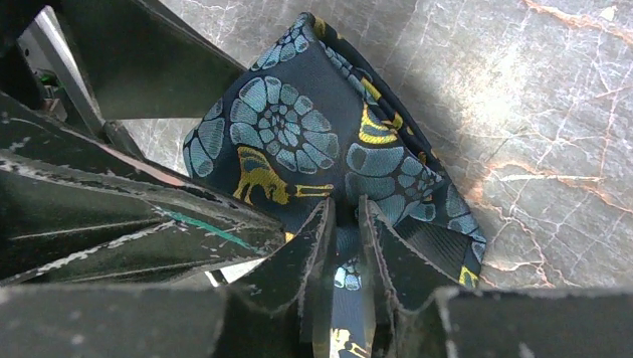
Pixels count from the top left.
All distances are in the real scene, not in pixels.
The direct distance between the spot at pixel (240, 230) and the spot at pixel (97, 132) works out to 21.5 cm.
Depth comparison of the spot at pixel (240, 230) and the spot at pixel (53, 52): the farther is the spot at pixel (53, 52).
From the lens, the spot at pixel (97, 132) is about 30.1 cm away.
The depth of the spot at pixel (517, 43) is 15.2 cm.
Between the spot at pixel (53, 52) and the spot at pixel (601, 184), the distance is 35.8 cm.
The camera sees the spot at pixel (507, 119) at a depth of 15.6 cm.
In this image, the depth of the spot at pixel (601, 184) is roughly 14.1 cm.
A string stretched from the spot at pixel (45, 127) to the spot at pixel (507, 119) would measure 14.4 cm.
